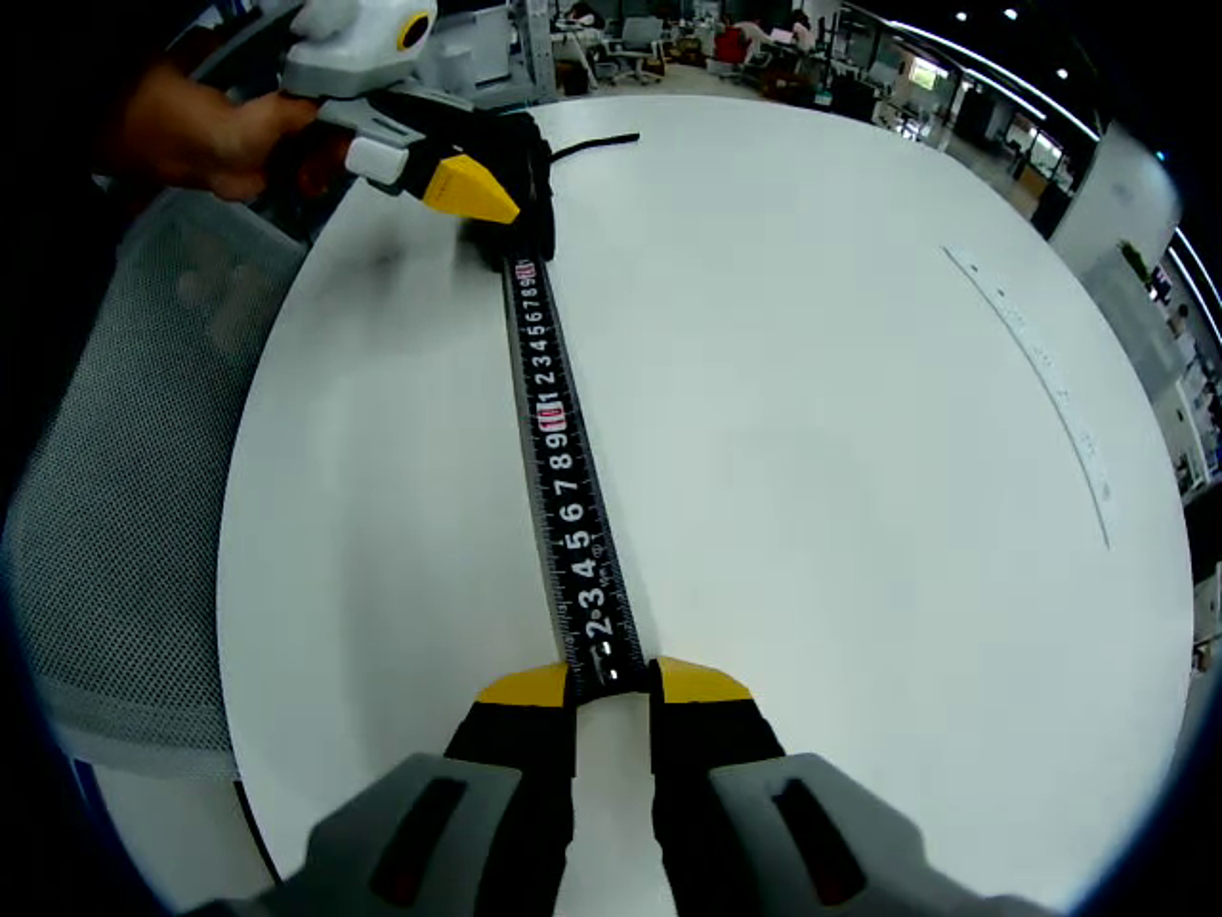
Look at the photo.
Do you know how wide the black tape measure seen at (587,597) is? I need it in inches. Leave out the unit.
0.9
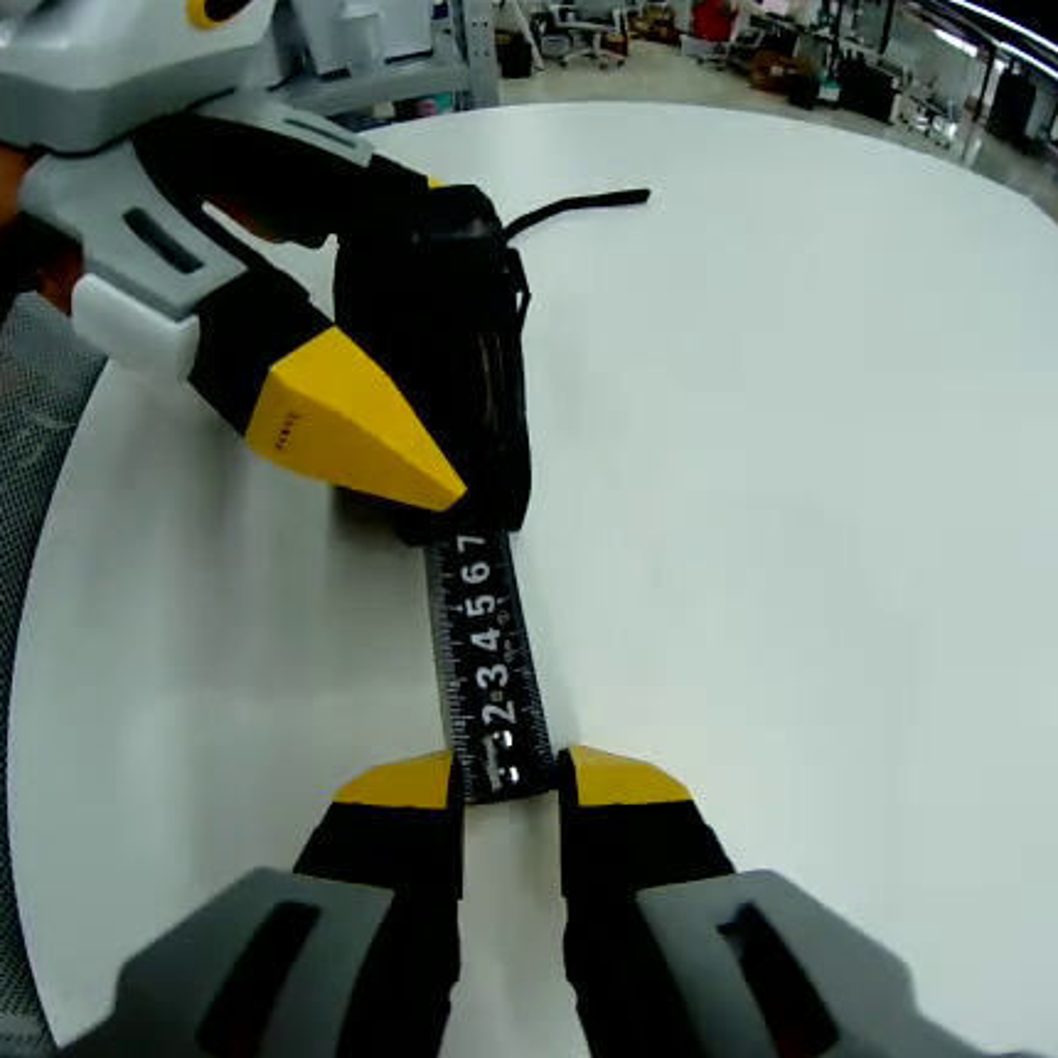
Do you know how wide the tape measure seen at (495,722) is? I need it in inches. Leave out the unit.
0.9
